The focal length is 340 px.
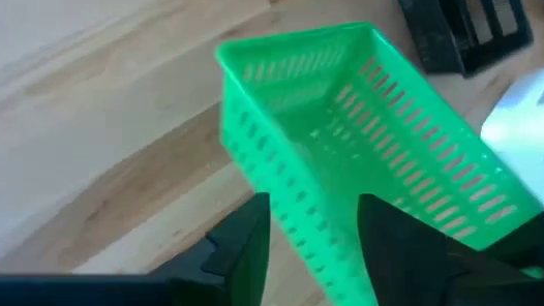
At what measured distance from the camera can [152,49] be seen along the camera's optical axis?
0.816 ft

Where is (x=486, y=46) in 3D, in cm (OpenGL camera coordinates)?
(23.3, 11.6, -34.8)

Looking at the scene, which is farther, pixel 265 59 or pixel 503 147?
pixel 503 147

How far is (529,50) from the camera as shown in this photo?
402 millimetres

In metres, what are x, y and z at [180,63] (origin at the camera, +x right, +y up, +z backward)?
(-0.068, 0.067, -0.255)

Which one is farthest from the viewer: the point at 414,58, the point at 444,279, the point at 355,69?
the point at 414,58

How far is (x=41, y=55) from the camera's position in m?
0.225

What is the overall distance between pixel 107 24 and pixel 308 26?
0.523ft

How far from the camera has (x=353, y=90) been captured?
239 millimetres

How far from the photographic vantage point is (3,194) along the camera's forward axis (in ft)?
0.706

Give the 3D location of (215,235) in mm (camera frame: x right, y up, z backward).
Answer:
(-12, -18, -75)

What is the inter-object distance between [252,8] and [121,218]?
7.53 inches

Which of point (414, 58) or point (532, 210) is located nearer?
point (532, 210)

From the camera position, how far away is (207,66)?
0.860 feet

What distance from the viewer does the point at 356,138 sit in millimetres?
246

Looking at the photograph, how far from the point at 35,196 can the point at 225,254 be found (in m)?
0.210

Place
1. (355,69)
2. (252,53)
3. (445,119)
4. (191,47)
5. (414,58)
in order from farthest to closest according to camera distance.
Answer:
(414,58) > (191,47) > (355,69) > (445,119) > (252,53)

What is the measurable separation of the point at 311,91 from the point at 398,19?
165 millimetres

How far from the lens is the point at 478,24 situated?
34.9 centimetres

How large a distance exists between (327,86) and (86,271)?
20.8 cm

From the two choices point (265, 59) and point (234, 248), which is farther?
point (265, 59)

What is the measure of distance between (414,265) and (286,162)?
0.084 m

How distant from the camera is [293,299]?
11.00 inches
